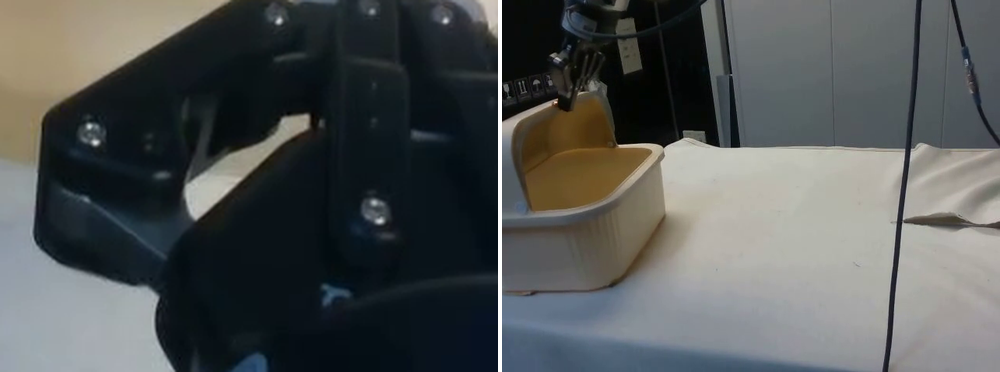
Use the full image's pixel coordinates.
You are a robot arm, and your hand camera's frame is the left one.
What's the camera's distance to the surface at (x=122, y=44)?

around 20.1 inches

Depth of the surface at (x=12, y=52) from the viewer?

around 19.9 inches

How much distance separates the camera from the surface at (x=14, y=282)?

around 21.2 inches

what is distance of the surface at (x=103, y=332) to the camera

around 21.6 inches

